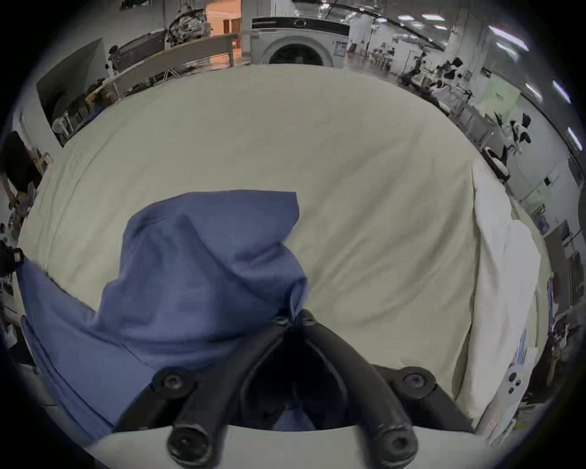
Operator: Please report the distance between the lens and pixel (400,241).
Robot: 130 mm
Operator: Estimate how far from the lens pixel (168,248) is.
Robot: 171 mm
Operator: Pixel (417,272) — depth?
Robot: 118 mm
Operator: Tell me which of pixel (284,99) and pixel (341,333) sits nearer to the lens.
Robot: pixel (341,333)
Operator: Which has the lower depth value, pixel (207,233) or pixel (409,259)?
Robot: pixel (409,259)
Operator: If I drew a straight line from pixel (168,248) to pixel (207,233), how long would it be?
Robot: 57 mm
